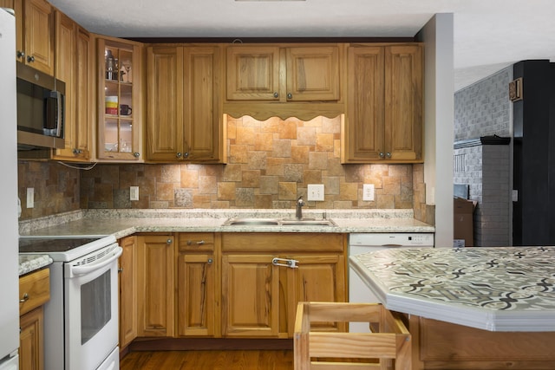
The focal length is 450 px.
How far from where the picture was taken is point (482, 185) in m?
5.61

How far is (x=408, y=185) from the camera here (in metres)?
3.83

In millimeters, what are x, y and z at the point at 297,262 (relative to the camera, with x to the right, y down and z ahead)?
(146, 551, 3229)

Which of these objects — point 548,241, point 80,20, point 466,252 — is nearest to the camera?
point 466,252

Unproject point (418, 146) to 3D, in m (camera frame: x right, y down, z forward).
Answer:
(1.10, -0.30, 3.52)

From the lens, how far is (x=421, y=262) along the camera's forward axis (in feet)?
6.03

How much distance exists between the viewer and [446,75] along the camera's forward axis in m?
3.30

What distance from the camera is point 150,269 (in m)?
3.28

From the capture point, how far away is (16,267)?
1.58m

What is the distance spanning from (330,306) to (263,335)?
171cm

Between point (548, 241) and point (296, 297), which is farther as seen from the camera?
point (548, 241)

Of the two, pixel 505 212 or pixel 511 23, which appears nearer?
pixel 511 23

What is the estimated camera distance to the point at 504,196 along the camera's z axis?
5.55 metres

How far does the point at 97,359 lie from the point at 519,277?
206 cm

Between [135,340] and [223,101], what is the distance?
1.92 m

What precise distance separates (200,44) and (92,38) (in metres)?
0.79

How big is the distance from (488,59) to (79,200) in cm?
422

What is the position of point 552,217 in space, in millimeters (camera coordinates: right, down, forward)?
(3018, 352, 4953)

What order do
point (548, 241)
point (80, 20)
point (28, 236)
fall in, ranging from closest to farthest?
1. point (28, 236)
2. point (80, 20)
3. point (548, 241)

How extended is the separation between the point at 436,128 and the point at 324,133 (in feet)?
3.05

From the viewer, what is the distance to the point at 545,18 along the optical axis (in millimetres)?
3441

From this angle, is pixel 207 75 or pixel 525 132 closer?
pixel 207 75

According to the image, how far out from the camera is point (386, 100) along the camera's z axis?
3.53 meters
